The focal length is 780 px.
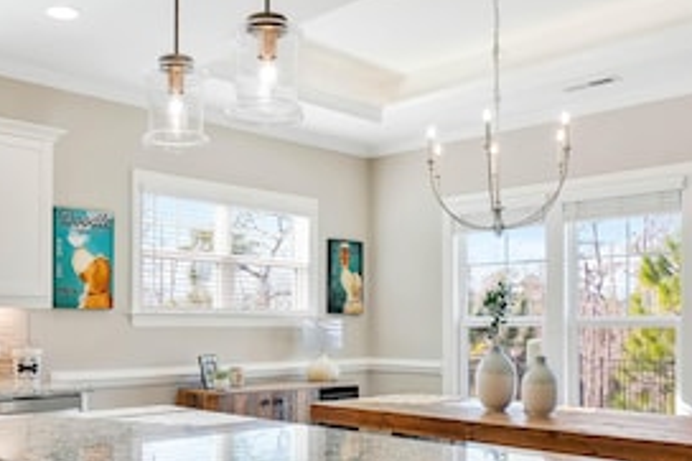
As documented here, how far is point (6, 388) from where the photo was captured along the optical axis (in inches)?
155

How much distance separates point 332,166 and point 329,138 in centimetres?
27

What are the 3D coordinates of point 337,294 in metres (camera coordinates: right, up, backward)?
(-0.10, -0.54, -6.49)

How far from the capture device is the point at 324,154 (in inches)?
259

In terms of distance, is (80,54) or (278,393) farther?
(278,393)

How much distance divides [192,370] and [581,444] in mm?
2855

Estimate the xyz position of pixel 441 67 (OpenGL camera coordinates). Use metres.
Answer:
(0.63, 1.10, -5.73)

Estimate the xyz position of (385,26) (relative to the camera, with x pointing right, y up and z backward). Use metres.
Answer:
(0.21, 1.21, -4.97)

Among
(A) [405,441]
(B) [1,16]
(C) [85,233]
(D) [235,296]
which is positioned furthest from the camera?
(D) [235,296]

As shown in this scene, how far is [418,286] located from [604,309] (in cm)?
153

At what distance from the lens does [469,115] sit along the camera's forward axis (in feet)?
19.7

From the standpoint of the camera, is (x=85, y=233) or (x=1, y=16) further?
(x=85, y=233)

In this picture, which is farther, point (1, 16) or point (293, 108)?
point (1, 16)

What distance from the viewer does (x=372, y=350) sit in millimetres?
6789

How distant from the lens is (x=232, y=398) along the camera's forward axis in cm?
507

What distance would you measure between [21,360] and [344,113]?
9.18 ft

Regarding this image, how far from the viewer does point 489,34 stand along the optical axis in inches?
203

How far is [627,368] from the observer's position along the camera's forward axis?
17.9 feet

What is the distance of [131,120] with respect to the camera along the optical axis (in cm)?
519

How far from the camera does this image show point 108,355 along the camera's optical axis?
4849 millimetres

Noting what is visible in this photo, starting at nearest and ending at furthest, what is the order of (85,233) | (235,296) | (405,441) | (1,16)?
(405,441) → (1,16) → (85,233) → (235,296)

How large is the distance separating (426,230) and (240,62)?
4203 mm

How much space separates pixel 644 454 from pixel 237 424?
1640 millimetres
